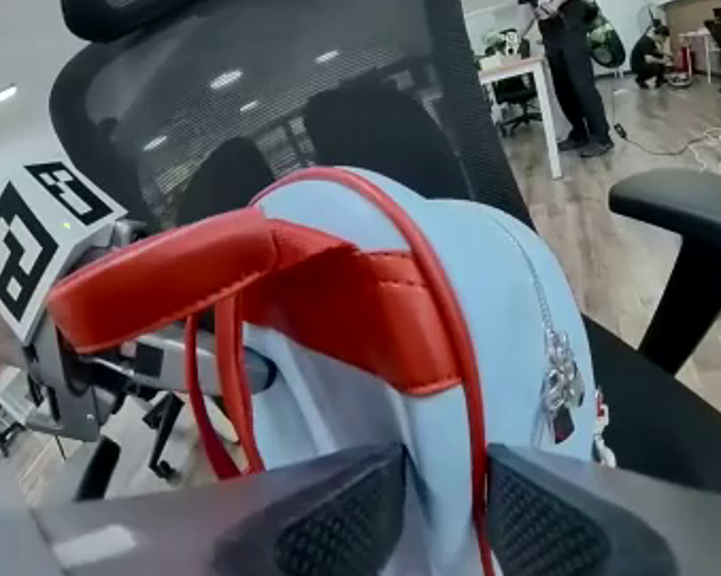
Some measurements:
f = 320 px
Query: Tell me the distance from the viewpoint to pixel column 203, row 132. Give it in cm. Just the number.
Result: 35.3
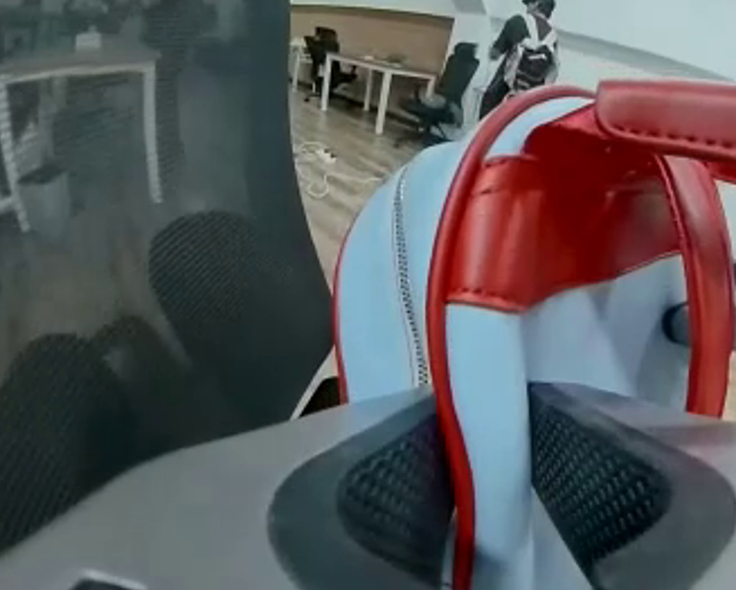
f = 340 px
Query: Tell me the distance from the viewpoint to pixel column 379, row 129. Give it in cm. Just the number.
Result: 354.9
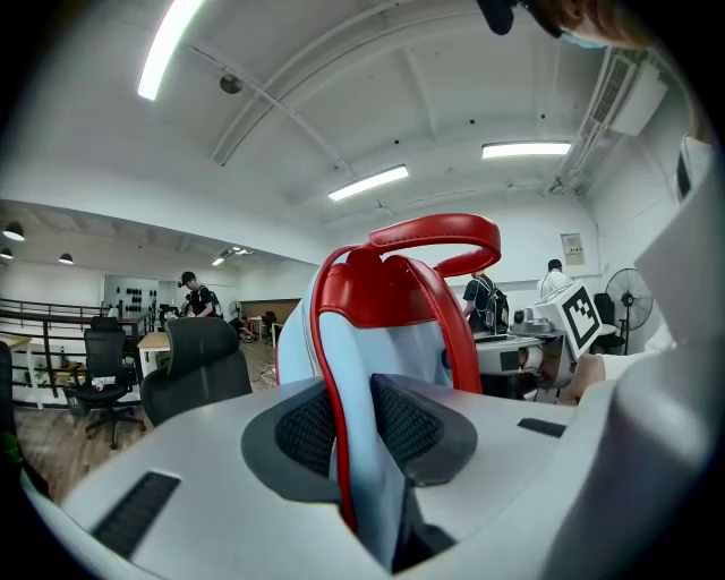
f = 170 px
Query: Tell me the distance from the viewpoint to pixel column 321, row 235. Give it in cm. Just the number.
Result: 408.9
